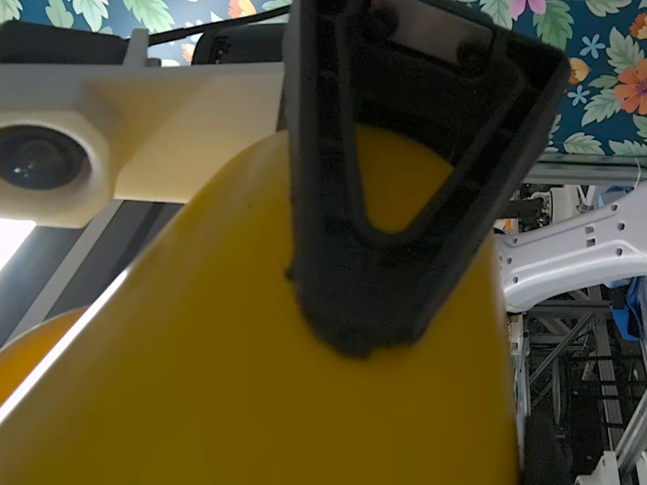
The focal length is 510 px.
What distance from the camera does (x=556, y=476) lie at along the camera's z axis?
0.238ft

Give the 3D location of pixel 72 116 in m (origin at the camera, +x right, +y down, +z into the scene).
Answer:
(-0.058, -0.031, 0.150)

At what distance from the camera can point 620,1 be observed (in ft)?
1.661

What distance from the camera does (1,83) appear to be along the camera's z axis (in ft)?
0.496

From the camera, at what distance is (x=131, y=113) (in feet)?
0.537

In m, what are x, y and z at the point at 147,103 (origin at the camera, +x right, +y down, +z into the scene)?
(-0.047, -0.038, 0.165)

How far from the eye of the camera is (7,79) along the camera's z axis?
15.2 centimetres

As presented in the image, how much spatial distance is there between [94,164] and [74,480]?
0.111 m

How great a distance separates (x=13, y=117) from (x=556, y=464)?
0.143 meters

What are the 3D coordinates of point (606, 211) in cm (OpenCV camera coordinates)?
(21.8, -1.8, 35.6)

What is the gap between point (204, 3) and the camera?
0.678 meters

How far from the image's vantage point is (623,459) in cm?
84.2

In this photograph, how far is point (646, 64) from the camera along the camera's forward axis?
21.67 inches

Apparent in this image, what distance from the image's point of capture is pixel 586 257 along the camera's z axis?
36.9 centimetres
